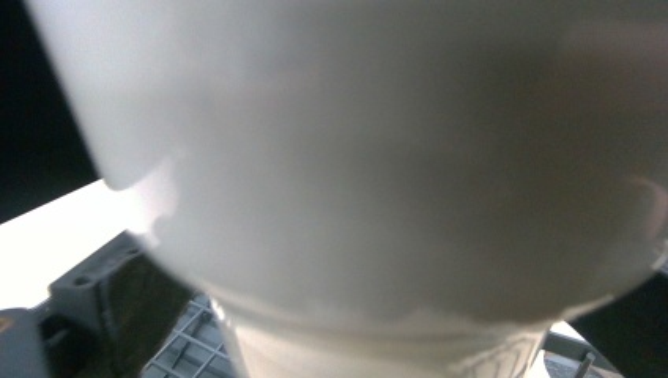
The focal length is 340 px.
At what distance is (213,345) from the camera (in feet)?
0.667

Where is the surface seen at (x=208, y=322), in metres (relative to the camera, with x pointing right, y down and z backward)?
(-0.079, 0.084, -0.215)

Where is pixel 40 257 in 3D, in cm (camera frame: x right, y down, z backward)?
(-28.0, 6.6, -32.4)

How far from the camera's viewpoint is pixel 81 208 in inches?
15.55

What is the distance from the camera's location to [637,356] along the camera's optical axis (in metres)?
0.068

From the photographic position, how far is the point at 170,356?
20.2cm

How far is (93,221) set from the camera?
1.225 feet

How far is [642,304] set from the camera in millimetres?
66

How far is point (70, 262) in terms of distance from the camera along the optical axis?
31.8cm

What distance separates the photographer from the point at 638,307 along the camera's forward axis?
0.217 feet

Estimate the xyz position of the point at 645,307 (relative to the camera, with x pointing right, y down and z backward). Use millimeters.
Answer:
(60, 23, -65)

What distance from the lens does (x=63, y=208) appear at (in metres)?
0.395
